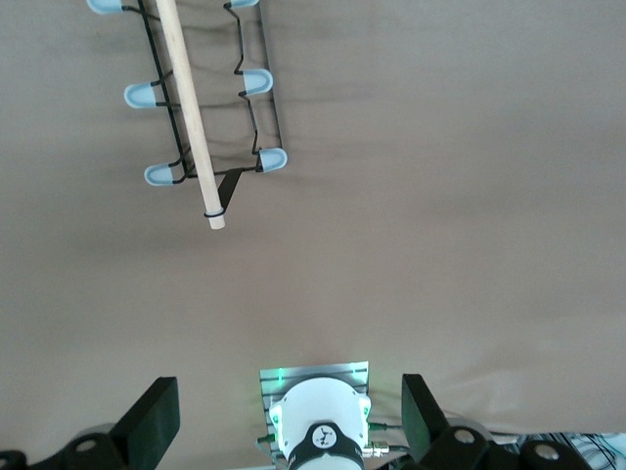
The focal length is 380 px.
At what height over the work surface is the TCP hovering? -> about 15.1 in
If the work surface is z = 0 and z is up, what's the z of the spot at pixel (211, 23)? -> about 0.0 in
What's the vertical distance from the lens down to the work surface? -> about 20.0 in
